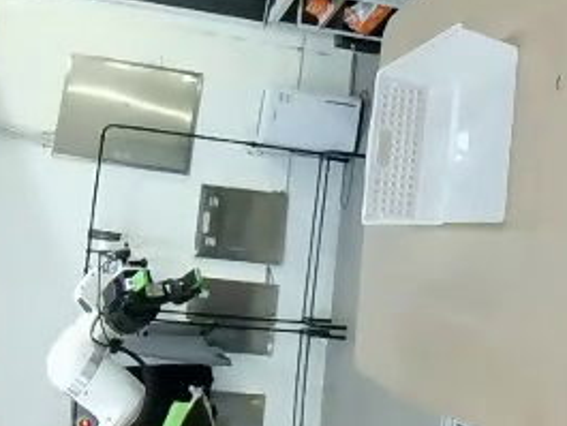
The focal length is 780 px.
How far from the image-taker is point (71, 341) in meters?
1.248

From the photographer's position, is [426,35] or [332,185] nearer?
[426,35]

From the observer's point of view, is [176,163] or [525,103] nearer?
[525,103]

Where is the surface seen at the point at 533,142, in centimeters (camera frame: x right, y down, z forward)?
(24.6, -7.0, 74.0)

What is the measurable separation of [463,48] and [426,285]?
0.319 metres

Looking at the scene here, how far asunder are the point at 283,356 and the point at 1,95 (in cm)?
213.5

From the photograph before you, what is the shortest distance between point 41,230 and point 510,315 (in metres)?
3.719

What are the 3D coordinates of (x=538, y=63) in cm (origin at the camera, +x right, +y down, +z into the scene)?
(25.6, -15.3, 75.0)

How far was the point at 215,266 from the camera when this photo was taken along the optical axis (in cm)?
427.6

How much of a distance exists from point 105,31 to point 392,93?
3.503 metres

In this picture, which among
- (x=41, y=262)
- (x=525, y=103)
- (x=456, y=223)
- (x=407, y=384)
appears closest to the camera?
(x=525, y=103)

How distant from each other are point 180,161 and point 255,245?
61.6 centimetres

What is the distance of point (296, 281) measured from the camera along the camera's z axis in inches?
171.20

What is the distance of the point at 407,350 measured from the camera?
101.5 cm

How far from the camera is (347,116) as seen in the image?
426.3 cm

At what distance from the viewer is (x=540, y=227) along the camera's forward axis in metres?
0.711

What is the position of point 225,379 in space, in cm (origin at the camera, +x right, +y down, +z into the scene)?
(-33.5, 91.9, 425.8)

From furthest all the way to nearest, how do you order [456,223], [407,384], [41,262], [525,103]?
1. [41,262]
2. [407,384]
3. [456,223]
4. [525,103]

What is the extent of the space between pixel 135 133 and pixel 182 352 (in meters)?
1.209

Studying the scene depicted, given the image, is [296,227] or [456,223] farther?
[296,227]

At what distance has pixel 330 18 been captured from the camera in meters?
3.555

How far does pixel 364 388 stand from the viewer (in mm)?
3740

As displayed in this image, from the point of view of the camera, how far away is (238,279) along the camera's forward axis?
429.1cm
